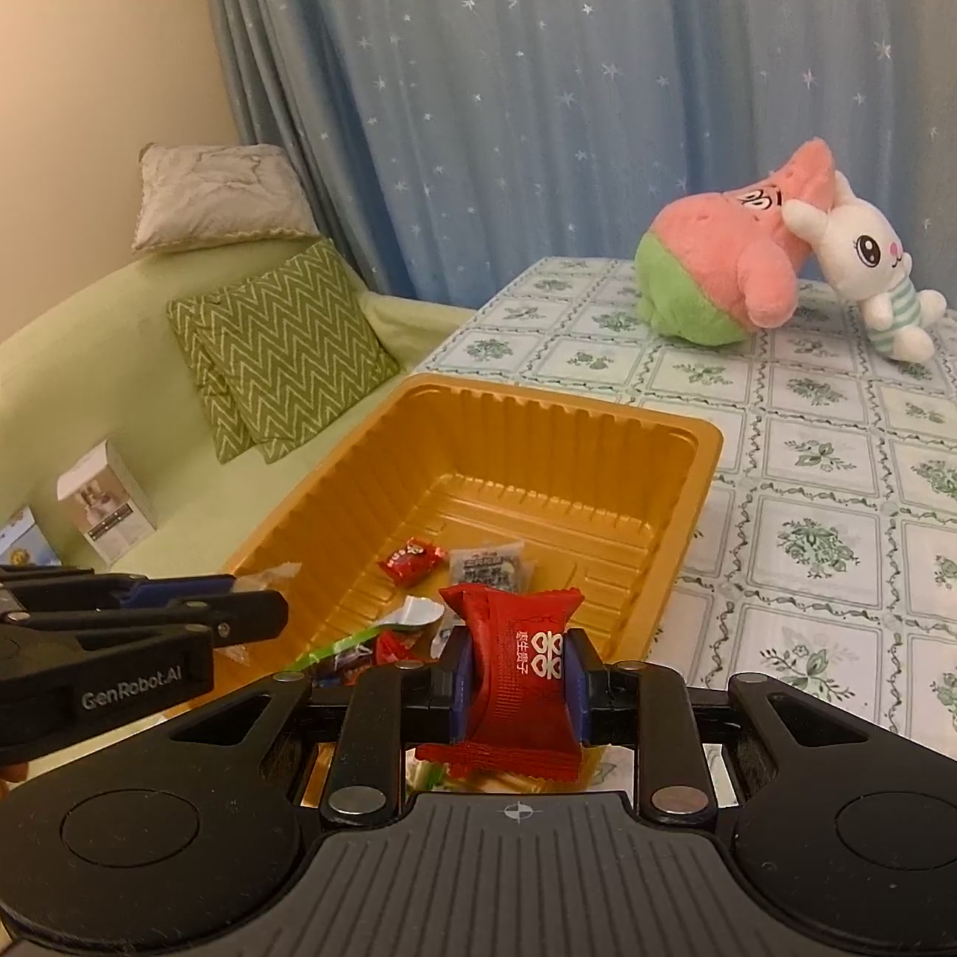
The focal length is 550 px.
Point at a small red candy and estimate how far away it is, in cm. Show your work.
Pixel: (413, 560)
Edges: (391, 578), (436, 546)
Size in pixels = √((436 − 391)² + (578 − 546)²) = 55 px
Physical size ≈ 3.4 cm
Distance = focal length × physical size ÷ size in pixels = 550 × 3.4 ÷ 55 = 34.0 cm
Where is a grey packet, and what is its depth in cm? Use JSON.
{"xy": [488, 567], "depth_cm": 29.6}
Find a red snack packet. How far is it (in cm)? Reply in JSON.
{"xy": [520, 663], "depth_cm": 13.3}
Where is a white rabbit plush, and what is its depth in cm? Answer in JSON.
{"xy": [869, 280], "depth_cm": 38.5}
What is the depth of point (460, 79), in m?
0.803
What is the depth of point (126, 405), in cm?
93.9
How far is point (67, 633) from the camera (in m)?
0.107
